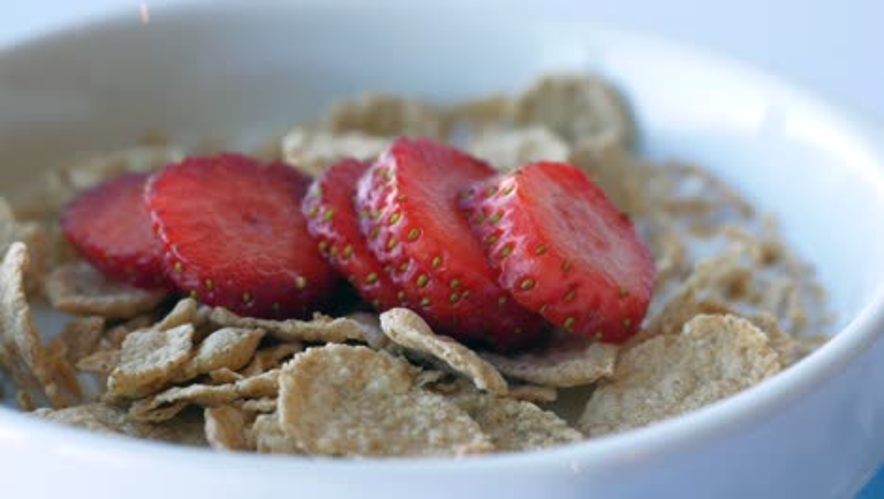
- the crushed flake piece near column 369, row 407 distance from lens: 22.5 cm
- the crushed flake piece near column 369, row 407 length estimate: 2.6 cm
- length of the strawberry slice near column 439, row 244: 3.0 cm
